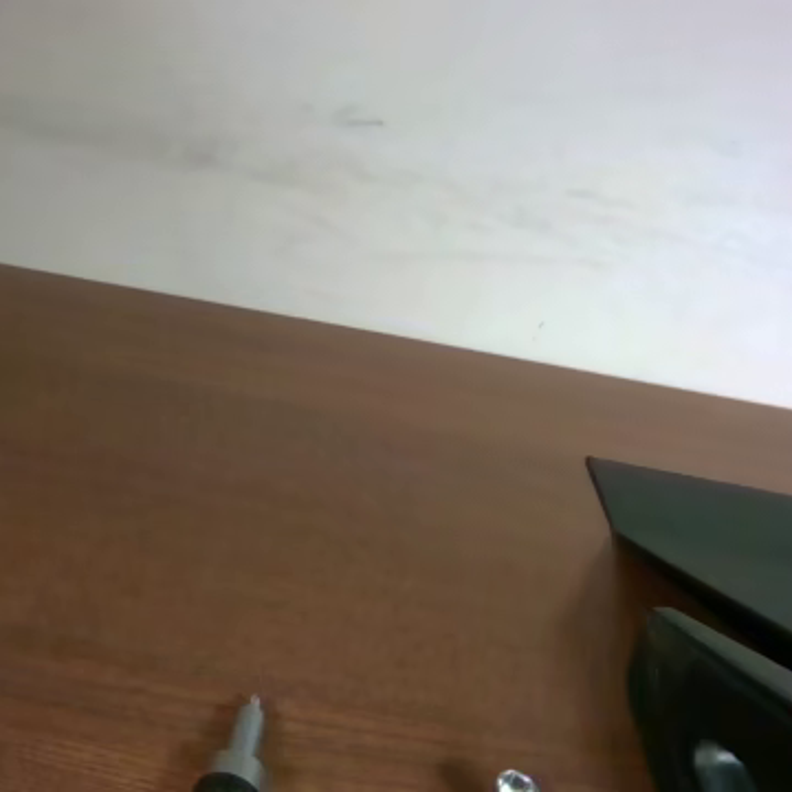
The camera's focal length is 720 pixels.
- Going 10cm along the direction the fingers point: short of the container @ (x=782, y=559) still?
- Yes
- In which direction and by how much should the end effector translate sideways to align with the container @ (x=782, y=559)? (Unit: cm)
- 29.2cm to the right
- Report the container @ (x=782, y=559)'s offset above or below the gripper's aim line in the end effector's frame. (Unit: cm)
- 20.2cm down
